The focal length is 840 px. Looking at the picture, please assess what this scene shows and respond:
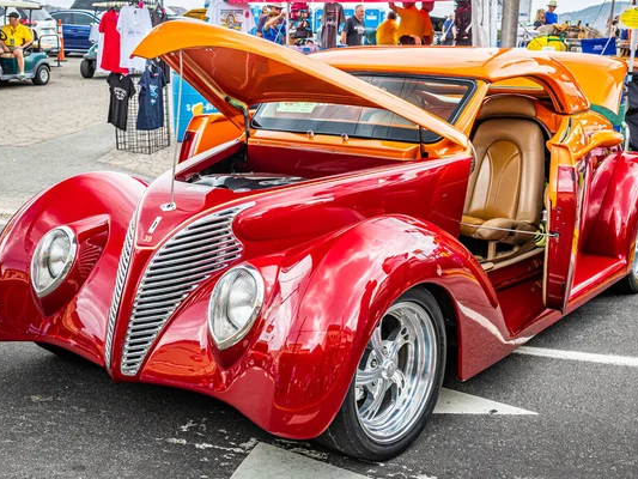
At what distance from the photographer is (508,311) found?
431cm

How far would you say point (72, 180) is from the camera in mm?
4325

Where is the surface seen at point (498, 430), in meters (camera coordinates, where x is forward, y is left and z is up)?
(3.67, -0.78, -0.83)

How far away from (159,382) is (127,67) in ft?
27.1

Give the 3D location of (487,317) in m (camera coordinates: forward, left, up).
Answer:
(3.80, -0.76, -0.35)

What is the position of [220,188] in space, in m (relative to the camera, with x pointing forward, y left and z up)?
(3.76, 0.44, 0.23)

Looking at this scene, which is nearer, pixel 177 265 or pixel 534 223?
pixel 177 265

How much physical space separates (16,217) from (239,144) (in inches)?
48.7

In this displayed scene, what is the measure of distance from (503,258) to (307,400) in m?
2.12

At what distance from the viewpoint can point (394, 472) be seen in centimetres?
330

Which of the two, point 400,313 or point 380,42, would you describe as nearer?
point 400,313

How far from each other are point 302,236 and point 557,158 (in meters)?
1.65

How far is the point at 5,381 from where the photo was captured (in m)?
4.04

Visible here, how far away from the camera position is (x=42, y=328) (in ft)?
12.2

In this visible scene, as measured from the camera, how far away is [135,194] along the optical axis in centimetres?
422

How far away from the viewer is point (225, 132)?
5.56m

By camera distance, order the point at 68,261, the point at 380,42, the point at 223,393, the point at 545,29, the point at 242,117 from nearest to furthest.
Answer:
the point at 223,393
the point at 68,261
the point at 242,117
the point at 380,42
the point at 545,29

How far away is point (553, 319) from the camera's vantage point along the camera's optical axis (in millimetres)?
4512

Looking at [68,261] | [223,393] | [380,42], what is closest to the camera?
[223,393]

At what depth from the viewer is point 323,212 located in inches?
140

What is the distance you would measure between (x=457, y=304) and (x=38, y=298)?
6.05 ft

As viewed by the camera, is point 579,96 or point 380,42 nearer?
point 579,96

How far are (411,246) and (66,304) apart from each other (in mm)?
1546
